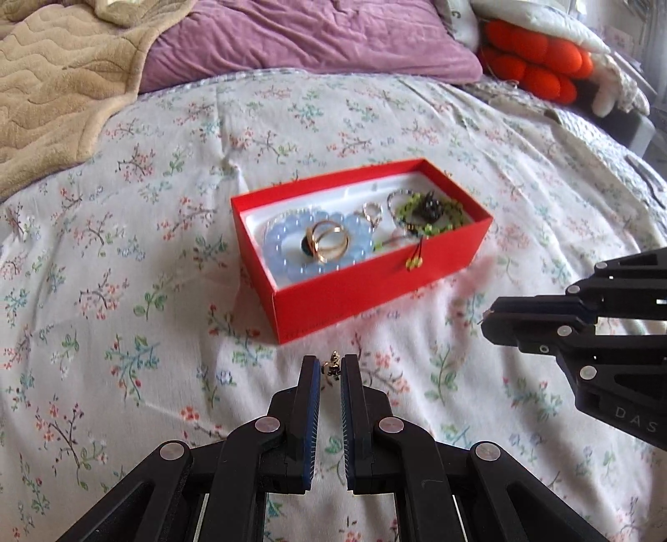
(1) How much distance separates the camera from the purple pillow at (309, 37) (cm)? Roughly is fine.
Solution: It's 48cm away.
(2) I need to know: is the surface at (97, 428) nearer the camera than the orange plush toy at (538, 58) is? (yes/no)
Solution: yes
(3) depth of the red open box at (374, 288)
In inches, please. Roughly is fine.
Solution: Around 8in.
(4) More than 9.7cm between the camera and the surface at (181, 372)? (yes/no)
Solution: yes
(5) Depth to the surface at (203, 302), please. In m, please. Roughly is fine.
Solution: 0.20m.
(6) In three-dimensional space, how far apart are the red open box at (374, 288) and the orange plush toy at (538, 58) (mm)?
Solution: The distance is about 892mm.
